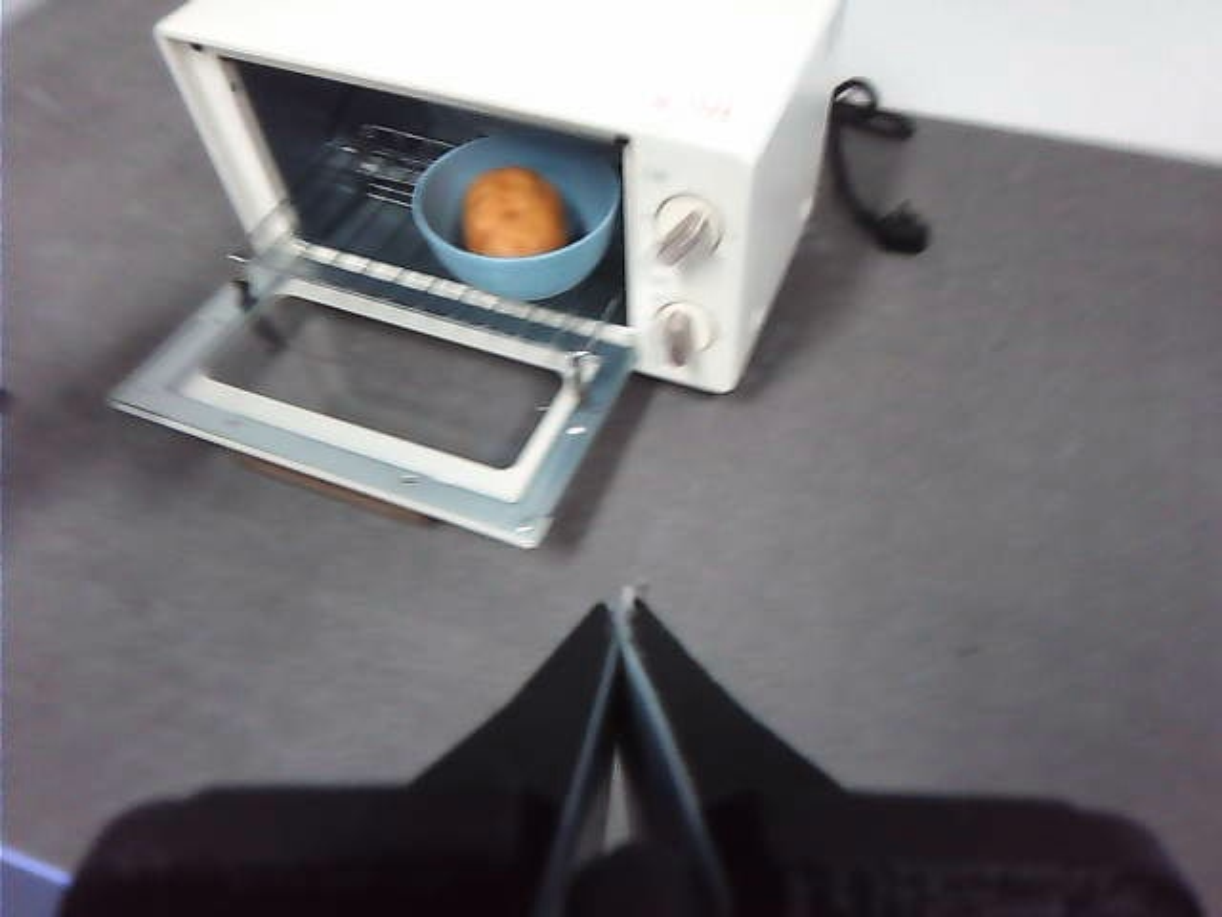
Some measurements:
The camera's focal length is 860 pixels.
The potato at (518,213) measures 0.061 metres across.
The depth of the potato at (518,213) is 0.490 metres.
